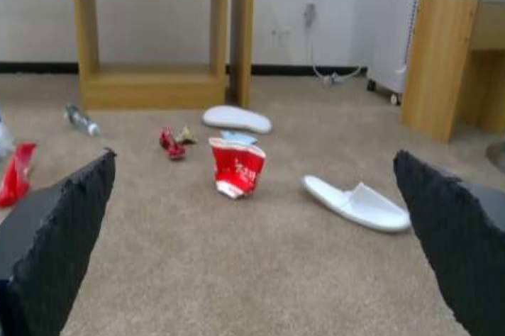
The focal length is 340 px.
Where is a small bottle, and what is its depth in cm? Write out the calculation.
Pixel: (79, 119)
Opposite edges: (65, 107), (97, 135)
Size in pixels = √((97 - 65)² + (135 - 107)²) = 43 px
Real size ≈ 15.4 cm
Depth = focal length × real size / size in pixels = 340 × 15.4 / 43 = 121.8 cm
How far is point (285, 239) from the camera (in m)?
0.745
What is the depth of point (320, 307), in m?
0.594
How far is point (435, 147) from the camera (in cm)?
124.4
